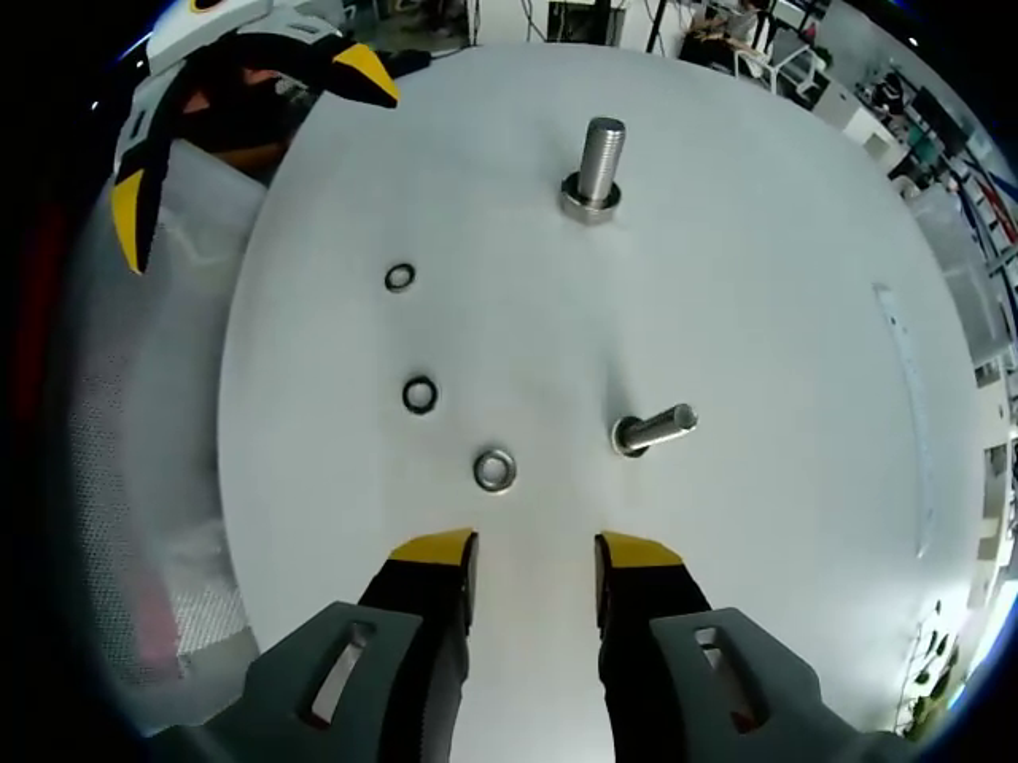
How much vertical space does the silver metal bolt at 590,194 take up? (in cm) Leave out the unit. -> 6.6
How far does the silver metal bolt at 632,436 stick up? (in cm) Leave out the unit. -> 6.1
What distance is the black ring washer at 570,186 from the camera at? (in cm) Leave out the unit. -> 16.9
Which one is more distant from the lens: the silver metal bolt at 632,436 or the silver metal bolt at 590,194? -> silver metal bolt at 590,194
